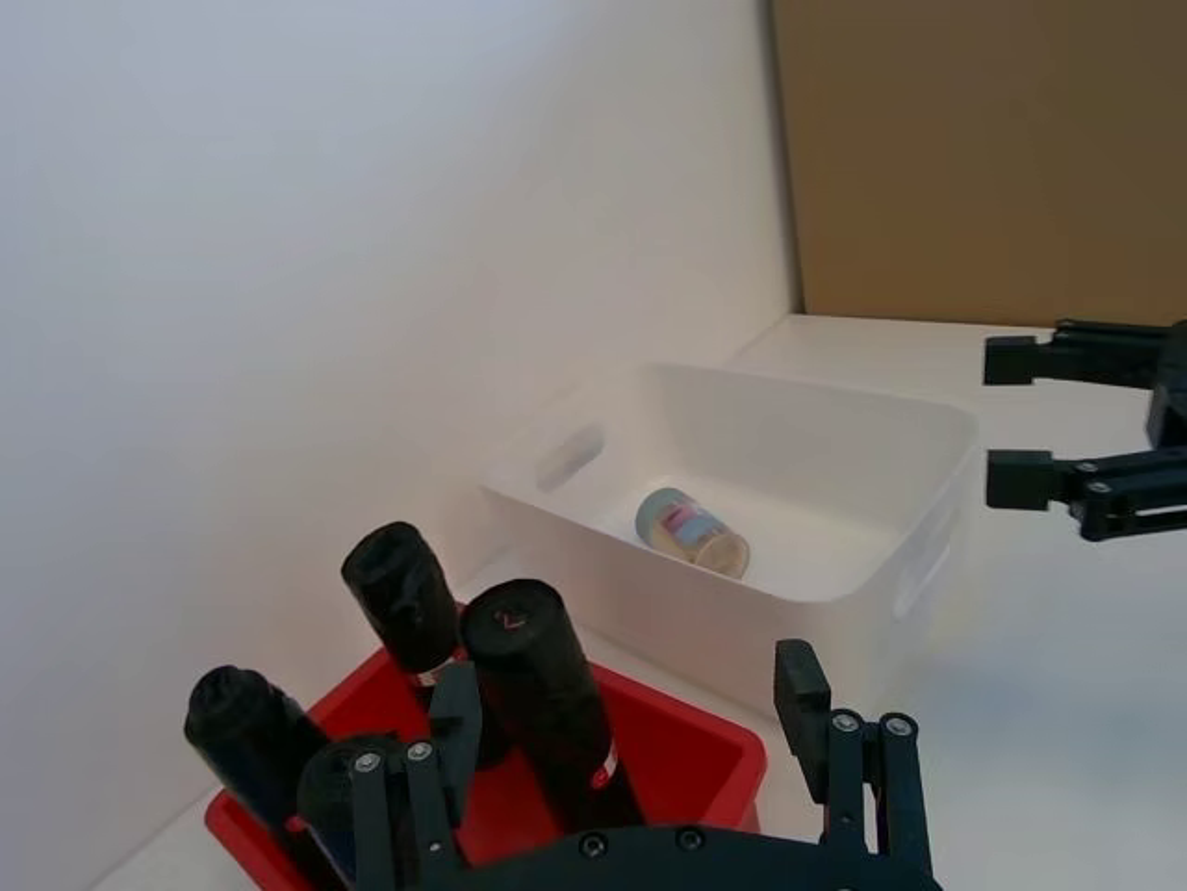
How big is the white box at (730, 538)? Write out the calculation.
Actual span ≈ 28.9 cm
Endpoints: (494, 501), (952, 574)
Apparent span = √((952 − 494)² + (574 − 501)²) = 464 px
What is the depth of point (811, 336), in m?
0.83
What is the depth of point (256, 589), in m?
0.47
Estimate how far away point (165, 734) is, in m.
0.45
